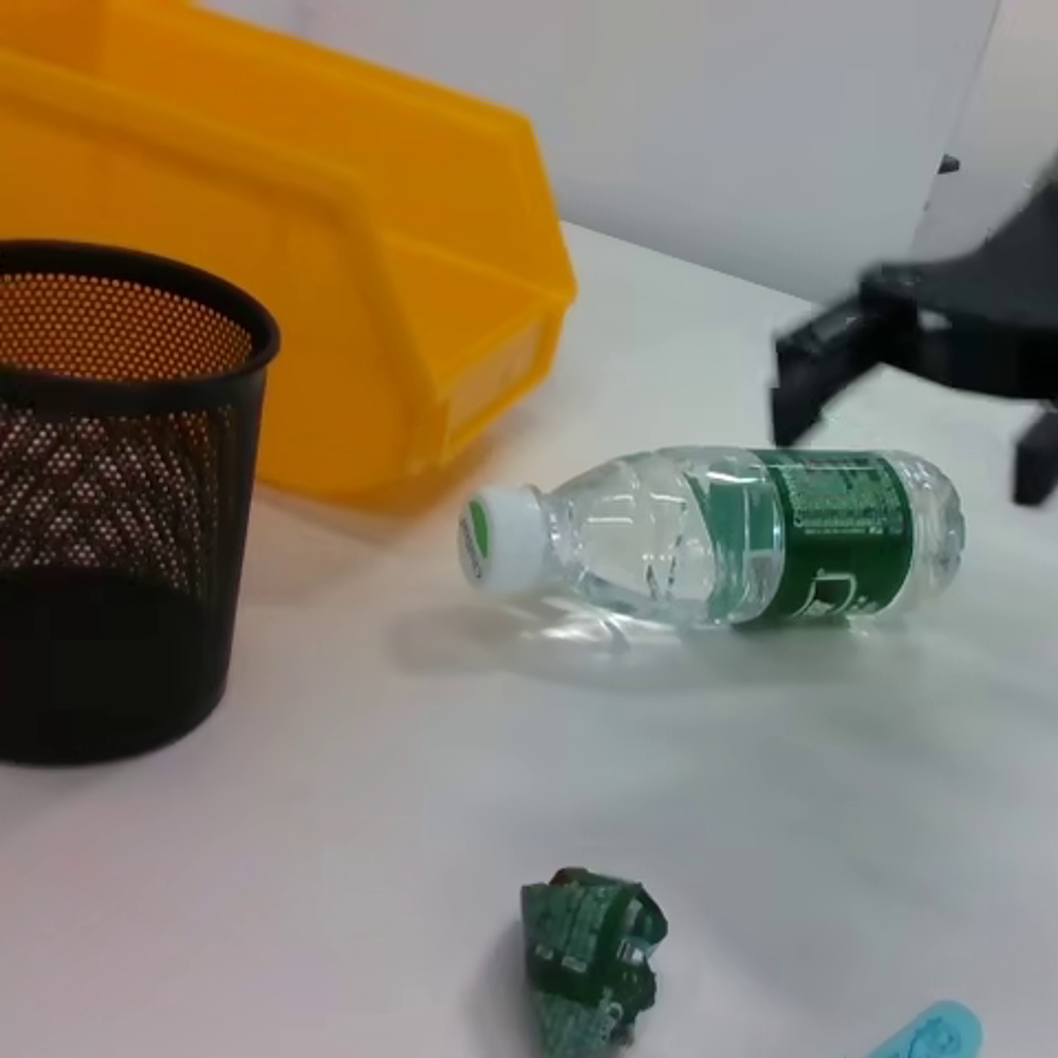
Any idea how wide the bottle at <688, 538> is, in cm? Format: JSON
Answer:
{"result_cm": 5.8}
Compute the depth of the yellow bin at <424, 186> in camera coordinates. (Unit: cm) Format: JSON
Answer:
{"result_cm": 52.9}
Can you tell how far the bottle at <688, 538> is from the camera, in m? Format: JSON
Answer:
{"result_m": 0.421}
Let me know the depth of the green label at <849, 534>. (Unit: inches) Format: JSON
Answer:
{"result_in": 17.5}
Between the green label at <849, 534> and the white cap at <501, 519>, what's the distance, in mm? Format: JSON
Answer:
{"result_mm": 117}
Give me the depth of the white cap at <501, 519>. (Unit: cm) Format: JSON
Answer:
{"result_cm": 40.0}
